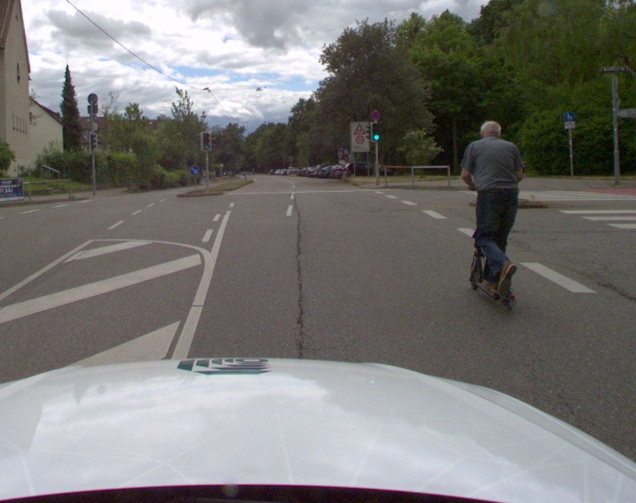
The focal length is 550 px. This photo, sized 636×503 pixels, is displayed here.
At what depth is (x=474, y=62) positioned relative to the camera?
1693 inches

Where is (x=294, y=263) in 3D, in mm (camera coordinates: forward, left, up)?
(7730, 381, -138)

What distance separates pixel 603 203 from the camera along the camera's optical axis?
15091mm

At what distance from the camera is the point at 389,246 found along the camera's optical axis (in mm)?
8982

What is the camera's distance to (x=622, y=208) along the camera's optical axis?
1417 cm

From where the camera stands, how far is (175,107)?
4556cm

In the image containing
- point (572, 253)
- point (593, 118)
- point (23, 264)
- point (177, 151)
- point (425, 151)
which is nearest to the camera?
point (23, 264)

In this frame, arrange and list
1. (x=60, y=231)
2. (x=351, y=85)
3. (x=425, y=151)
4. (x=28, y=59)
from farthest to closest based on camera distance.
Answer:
(x=28, y=59)
(x=351, y=85)
(x=425, y=151)
(x=60, y=231)

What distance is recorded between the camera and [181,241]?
373 inches

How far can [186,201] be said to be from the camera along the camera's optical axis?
19224 millimetres

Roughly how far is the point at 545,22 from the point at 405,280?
28075 millimetres

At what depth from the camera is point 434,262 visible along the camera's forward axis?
7894 millimetres

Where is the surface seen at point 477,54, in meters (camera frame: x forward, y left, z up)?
(47.00, -12.80, 16.15)

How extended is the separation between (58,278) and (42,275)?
1.26 feet

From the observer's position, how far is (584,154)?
28307mm

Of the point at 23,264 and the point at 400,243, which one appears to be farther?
the point at 400,243

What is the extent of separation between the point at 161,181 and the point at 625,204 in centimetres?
2792

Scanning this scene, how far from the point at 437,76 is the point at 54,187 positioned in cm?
3026

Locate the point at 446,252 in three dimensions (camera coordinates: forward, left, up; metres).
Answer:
(8.65, -1.76, 0.04)

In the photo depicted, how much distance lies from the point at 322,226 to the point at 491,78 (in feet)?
126

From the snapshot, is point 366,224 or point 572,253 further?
point 366,224

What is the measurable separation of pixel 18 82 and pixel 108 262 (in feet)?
114

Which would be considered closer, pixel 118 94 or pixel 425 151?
pixel 425 151
